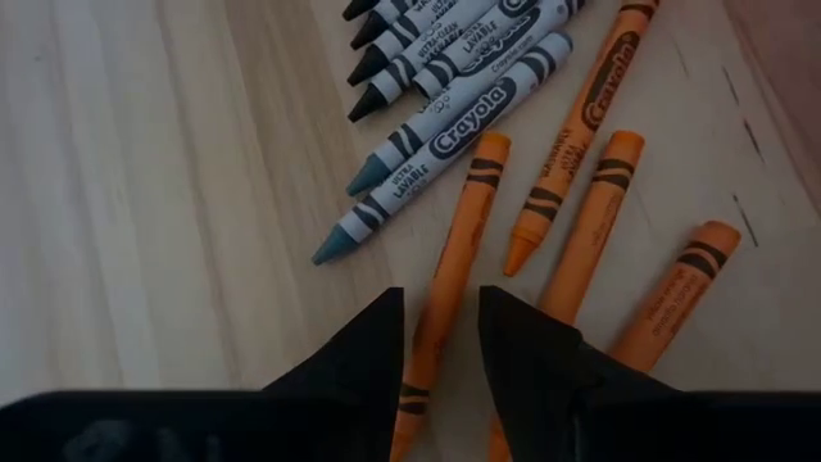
<question>From the camera's viewpoint, on which side of the silvery grey crayon at (517,84) is the orange crayon at (665,309) located: left or right?</question>
<answer>right</answer>
<question>If the silvery grey crayon at (517,84) were moved slightly rightward in the frame, would it get farther from the orange crayon at (665,309) in the image?</question>
<answer>no</answer>
<question>Using top-left origin pixel coordinates, which of the silvery grey crayon at (517,84) or the orange crayon at (665,309) has the minimum vertical coordinate?</question>
<answer>the silvery grey crayon</answer>
